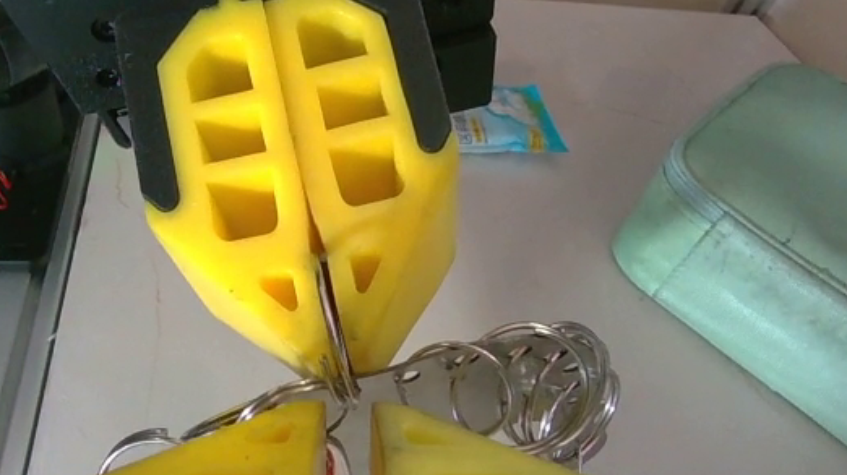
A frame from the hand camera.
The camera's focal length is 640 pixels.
Where does the pale green zip case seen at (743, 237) sit, left or right, with respect to the gripper? Answer: I'd say right.
How far in front of the end effector tip, along its axis, is the pale green zip case? Answer: About 24.8 cm.
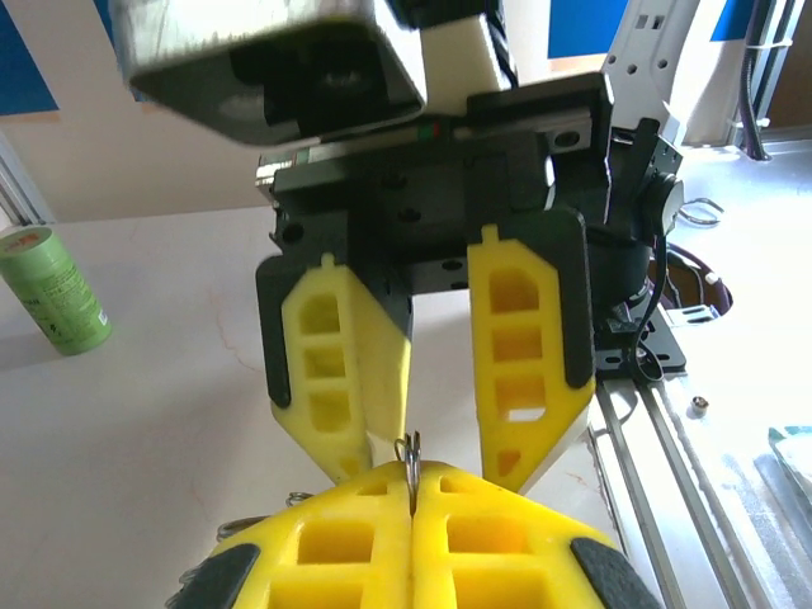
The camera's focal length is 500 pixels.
Where does the green roll sit, left or right, with respect to the gripper? Answer: I'd say left.
How far in front of the end effector tip, along its axis, is the green roll? Answer: About 30.1 cm.
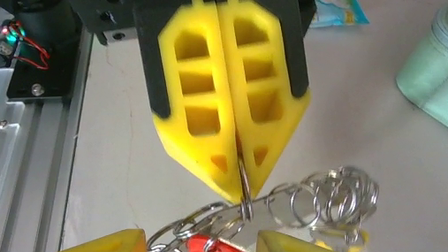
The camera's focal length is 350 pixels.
Where does the pale green zip case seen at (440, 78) sit, left or right, with respect to the gripper? Answer: I'd say right.
How far in front of the end effector tip, along its axis, is the pale green zip case? Answer: About 26.5 cm.
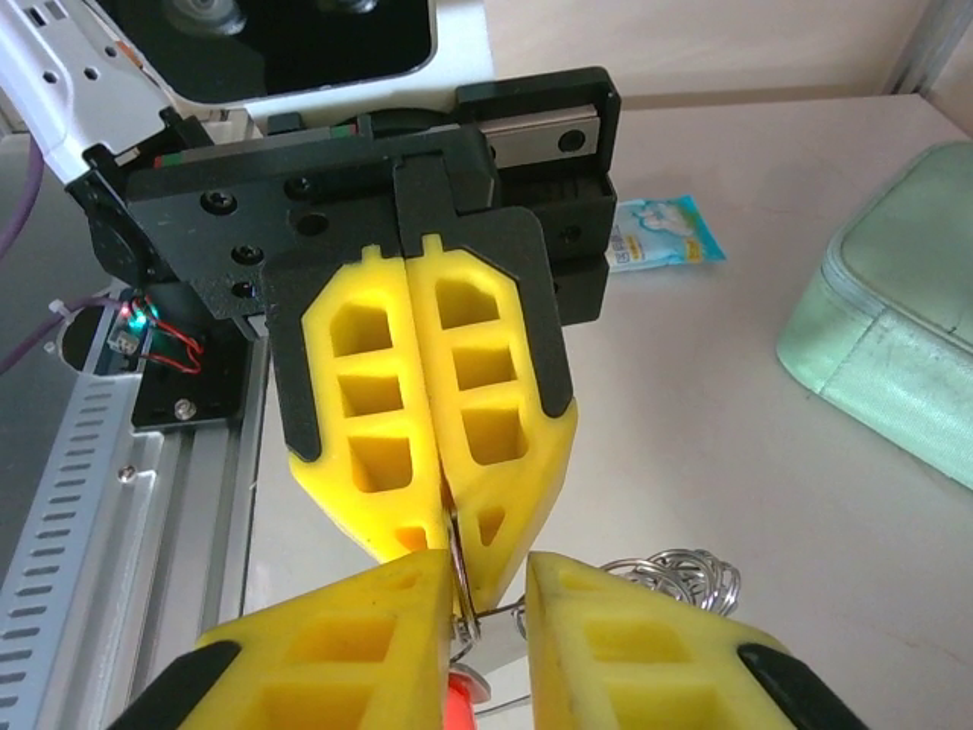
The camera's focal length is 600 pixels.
Where does the pale green zip case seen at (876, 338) sit, left or right, with respect to the gripper? Answer: I'd say right.
How far in front of the end effector tip, along its axis, is the pale green zip case? Answer: About 25.6 cm.
